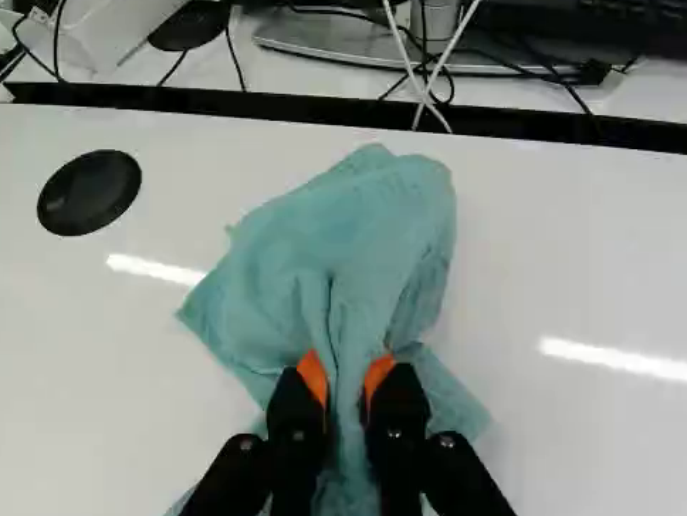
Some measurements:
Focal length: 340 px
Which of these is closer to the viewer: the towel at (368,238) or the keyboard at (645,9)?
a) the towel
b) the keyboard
a)
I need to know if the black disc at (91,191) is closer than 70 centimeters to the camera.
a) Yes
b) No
a)
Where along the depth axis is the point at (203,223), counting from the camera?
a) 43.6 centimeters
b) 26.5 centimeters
b)
